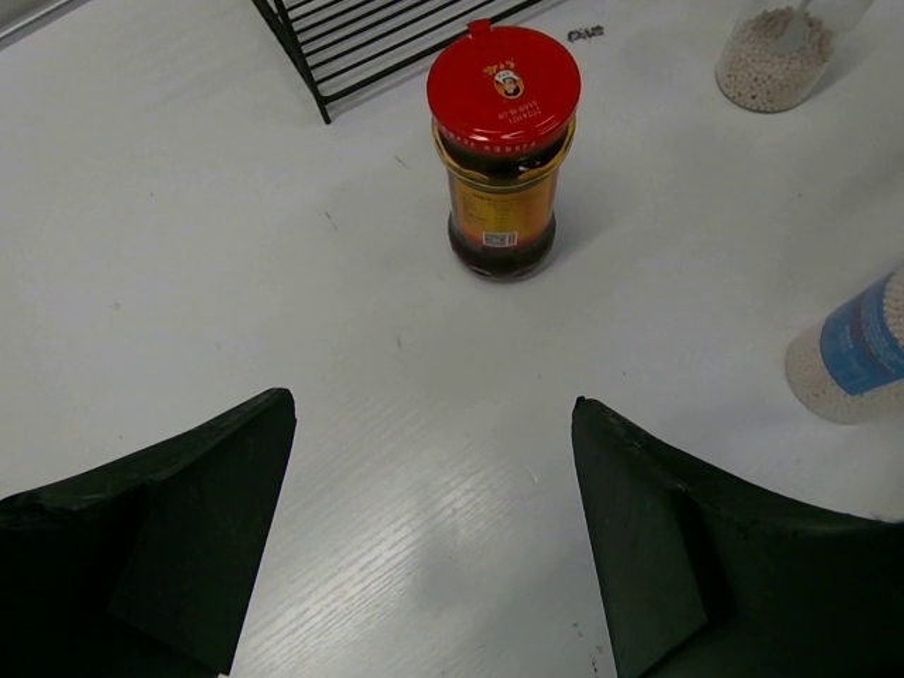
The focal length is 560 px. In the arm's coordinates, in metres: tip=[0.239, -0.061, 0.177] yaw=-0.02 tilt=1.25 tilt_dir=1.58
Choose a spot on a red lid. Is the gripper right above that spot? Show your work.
Red lid: pixel (503, 85)
Spot straight below the gripper: (467, 485)
Error right in the picture: about 0.023 m
Error up in the picture: about 0.146 m
Picture right, in the arm's axes = (cos(yaw), sin(yaw)) = (cos(-0.02), sin(-0.02)) = (1.000, -0.020)
Picture up, in the arm's axes = (-sin(yaw), cos(yaw)) = (0.020, 1.000)
Move = error right * picture right + error up * picture up = 0.023 * (1.000, -0.020) + 0.146 * (0.020, 1.000) = (0.026, 0.146) m
Target = tip + move = (0.239, -0.061) + (0.026, 0.146) = (0.265, 0.085) m
Distance to move = sqrt(0.026^2 + 0.146^2) = 0.148 m
Lined up (within 0.02 m)? 0.148 >= 0.02, so no
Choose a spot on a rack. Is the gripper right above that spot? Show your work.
Rack: pixel (346, 45)
Spot straight below the gripper: (467, 485)
Error right in the picture: about -0.094 m
Error up in the picture: about 0.330 m
Picture right, in the arm's axes = (cos(yaw), sin(yaw)) = (cos(-0.02), sin(-0.02)) = (1.000, -0.020)
Picture up, in the arm's axes = (-sin(yaw), cos(yaw)) = (0.020, 1.000)
Move = error right * picture right + error up * picture up = -0.094 * (1.000, -0.020) + 0.330 * (0.020, 1.000) = (-0.087, 0.332) m
Target = tip + move = (0.239, -0.061) + (-0.087, 0.332) = (0.152, 0.271) m
Distance to move = sqrt((-0.087)^2 + 0.332^2) = 0.343 m
Lined up (within 0.02 m)? 0.343 >= 0.02, so no
